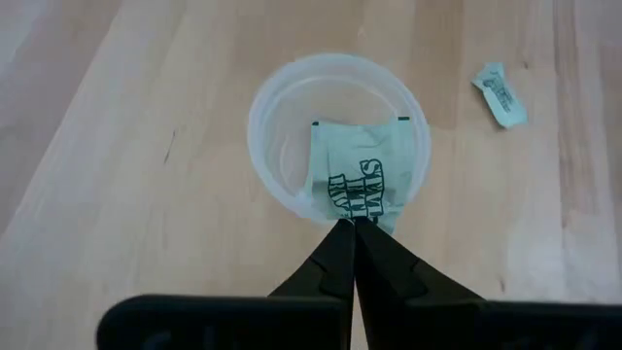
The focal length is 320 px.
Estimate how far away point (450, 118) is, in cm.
25.8
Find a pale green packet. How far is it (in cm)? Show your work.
Pixel: (508, 111)
Edges: (484, 67), (513, 126)
Size in the image = sqrt((513 - 484)^2 + (126 - 67)^2) = 66 px
Physical size ≈ 5.7 cm
Distance = focal length * physical size / size in the image = 320 * 5.7 / 66 = 27.6 cm
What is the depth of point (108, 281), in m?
0.188
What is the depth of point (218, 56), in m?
0.242
